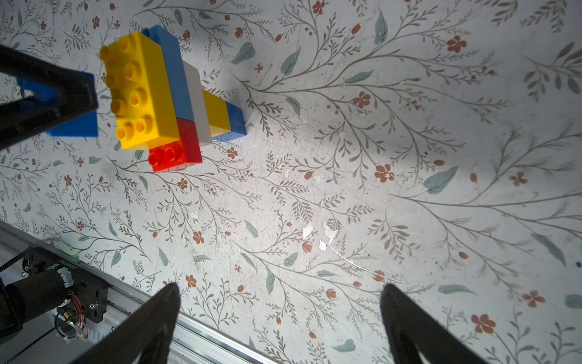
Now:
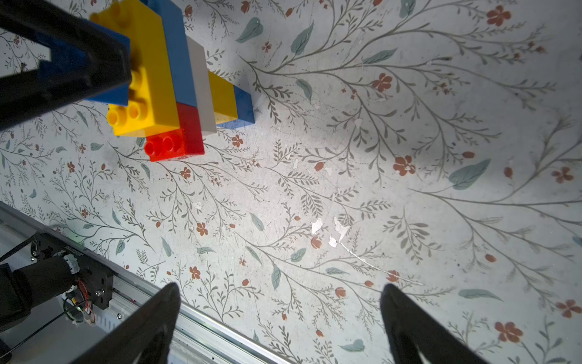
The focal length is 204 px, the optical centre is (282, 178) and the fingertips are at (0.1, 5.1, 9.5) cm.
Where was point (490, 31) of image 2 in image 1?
[451, 56]
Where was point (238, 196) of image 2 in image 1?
[233, 205]
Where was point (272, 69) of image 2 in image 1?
[264, 87]
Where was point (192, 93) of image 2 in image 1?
[189, 109]
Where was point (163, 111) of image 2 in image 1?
[166, 125]
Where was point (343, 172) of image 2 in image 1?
[330, 180]
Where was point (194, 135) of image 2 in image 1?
[192, 146]
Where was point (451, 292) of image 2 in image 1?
[431, 289]
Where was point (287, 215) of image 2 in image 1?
[279, 221]
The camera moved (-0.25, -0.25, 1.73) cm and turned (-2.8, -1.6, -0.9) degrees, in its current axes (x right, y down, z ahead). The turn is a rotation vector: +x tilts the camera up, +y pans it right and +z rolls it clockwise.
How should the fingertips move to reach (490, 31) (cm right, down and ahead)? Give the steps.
Same point in image 1: (451, 56)
Lens distortion: small, but non-square pixels can throw off triangulation
Depth ≈ 16.5 cm
Right of the camera ≈ 17.0 cm
Down from the camera ≈ -11.1 cm
From the fingertips = (right, down, depth) - fingertips = (17.0, -11.1, 16.5) - (0.1, 5.1, 9.5) = (16.9, -16.2, 7.0) cm
Between the fingers? no
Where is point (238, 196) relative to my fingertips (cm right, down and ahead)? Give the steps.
Same point in image 1: (233, 205)
Lens distortion: small
With the camera's turn undone = (233, 205) rotated by (2.8, 1.6, 0.9) degrees = (239, 194)
Shift in y = 194 - 196 = -2 px, too small to triangulate
Depth ≈ 25.4 cm
Right of the camera ≈ -5.4 cm
Down from the camera ≈ 2.1 cm
From the fingertips = (right, down, depth) - fingertips = (-5.4, 2.1, 25.4) - (0.1, 5.1, 9.5) = (-5.5, -3.0, 15.9) cm
Between the fingers? no
